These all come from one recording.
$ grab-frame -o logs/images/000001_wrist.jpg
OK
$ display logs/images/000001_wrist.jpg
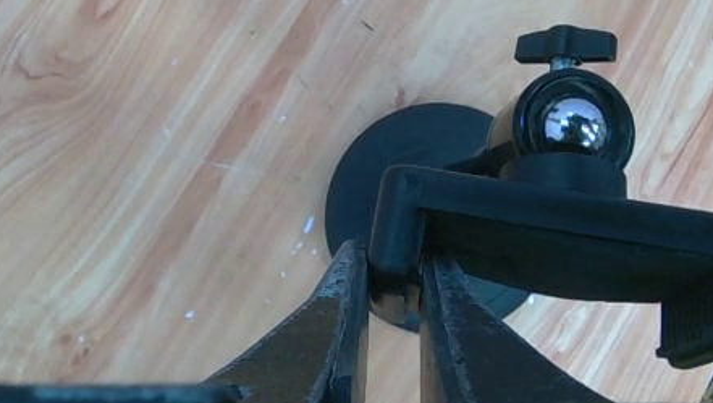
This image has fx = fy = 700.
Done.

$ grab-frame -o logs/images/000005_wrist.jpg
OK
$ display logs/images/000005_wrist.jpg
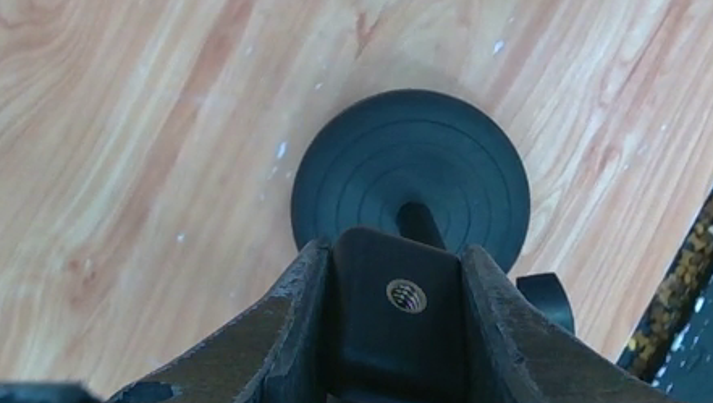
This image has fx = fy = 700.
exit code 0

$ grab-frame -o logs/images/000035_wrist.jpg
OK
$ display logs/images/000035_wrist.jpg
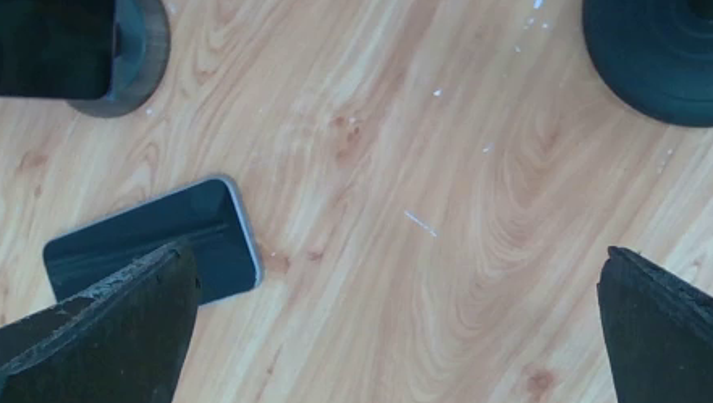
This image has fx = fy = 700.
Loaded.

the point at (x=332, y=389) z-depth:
16 in
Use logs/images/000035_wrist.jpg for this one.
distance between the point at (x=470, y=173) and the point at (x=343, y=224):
3 in
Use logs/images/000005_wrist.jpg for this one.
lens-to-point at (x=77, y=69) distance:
15 in
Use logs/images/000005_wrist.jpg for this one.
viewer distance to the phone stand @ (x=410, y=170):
13 in
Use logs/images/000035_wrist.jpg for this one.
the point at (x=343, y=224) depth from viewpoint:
16 in
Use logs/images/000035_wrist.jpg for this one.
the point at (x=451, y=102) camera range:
15 in
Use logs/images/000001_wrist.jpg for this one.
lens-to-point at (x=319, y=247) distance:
14 in
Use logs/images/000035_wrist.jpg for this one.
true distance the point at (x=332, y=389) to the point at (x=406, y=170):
5 in
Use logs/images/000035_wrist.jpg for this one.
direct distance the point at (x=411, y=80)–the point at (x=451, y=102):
1 in
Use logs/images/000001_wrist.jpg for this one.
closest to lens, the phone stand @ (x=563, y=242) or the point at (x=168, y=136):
the phone stand @ (x=563, y=242)
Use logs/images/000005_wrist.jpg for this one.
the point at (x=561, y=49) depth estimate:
14 in
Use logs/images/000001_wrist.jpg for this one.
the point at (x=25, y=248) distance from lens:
14 in
